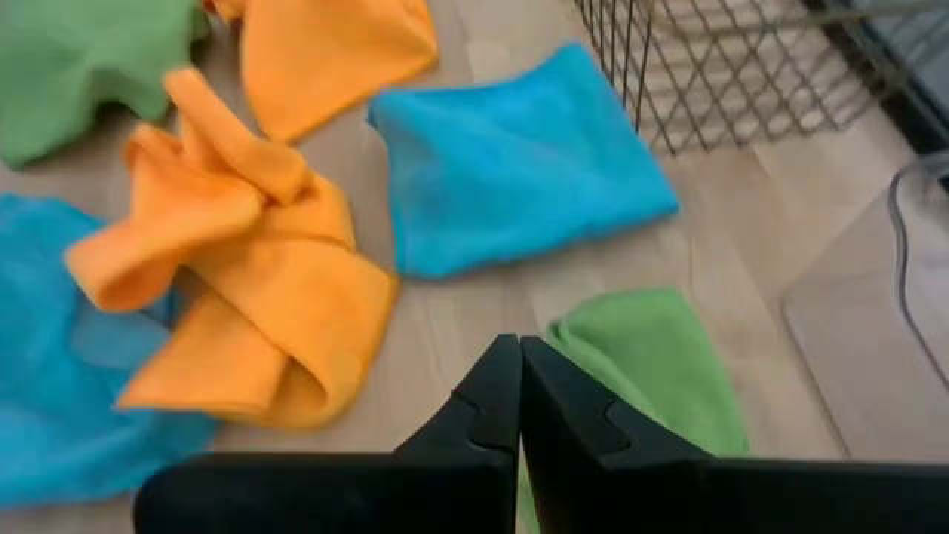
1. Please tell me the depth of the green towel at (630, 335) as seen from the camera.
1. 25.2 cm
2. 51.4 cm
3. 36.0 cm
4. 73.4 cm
1
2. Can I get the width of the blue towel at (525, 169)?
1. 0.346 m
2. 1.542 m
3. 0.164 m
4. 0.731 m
3
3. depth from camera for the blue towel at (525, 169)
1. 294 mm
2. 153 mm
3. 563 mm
1
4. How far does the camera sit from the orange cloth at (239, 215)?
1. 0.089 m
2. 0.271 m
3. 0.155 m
2
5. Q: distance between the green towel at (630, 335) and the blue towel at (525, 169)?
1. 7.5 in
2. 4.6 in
2
